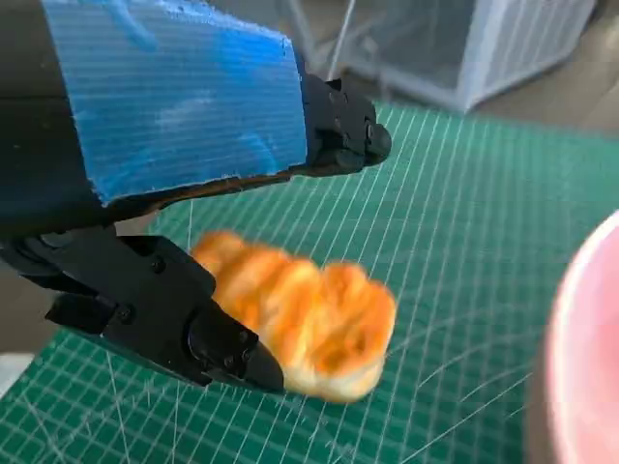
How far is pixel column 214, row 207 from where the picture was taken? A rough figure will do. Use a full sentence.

The distance from the camera to pixel column 214, row 207 is 26 cm.

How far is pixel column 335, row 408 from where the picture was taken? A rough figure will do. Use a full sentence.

The distance from the camera to pixel column 335, row 408 is 17 cm.

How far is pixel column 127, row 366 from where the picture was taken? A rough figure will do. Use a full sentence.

The distance from the camera to pixel column 127, row 366 is 19 cm.

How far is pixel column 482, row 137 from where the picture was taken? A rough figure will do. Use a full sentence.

The distance from the camera to pixel column 482, row 137 is 28 cm.

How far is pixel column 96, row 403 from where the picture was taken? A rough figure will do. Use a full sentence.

The distance from the camera to pixel column 96, row 403 is 18 cm.

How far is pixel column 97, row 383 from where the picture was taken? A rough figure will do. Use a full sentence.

The distance from the camera to pixel column 97, row 383 is 19 cm.

